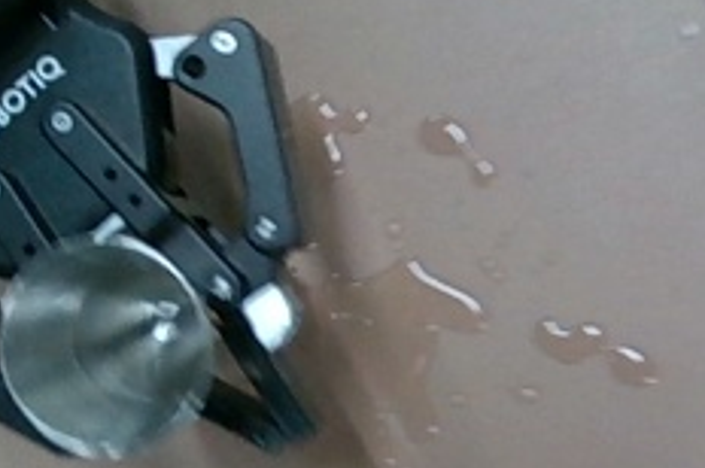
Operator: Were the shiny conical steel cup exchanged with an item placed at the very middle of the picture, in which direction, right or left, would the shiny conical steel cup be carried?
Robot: right
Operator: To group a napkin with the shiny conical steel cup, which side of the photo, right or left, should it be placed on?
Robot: left
